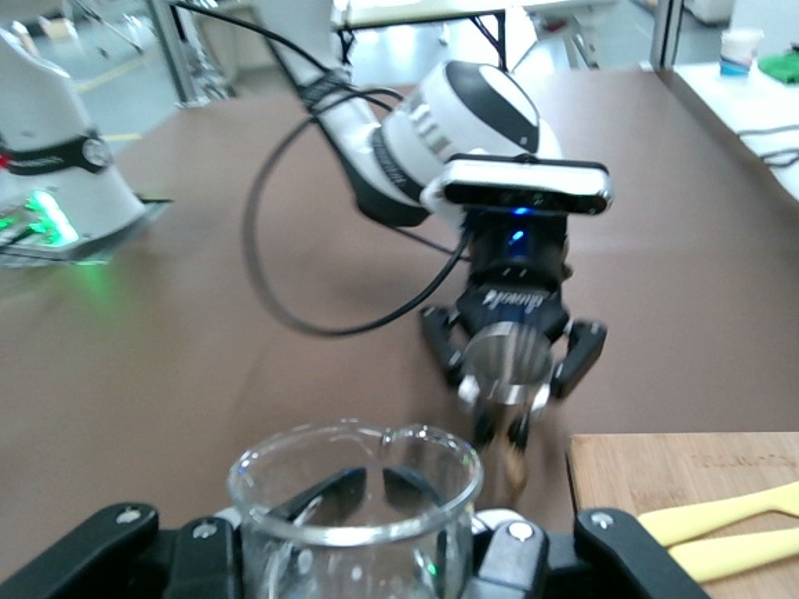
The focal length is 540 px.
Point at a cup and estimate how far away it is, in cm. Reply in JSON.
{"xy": [359, 511], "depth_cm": 14.5}
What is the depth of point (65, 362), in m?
0.579
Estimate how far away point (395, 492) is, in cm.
13.5
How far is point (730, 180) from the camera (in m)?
0.742
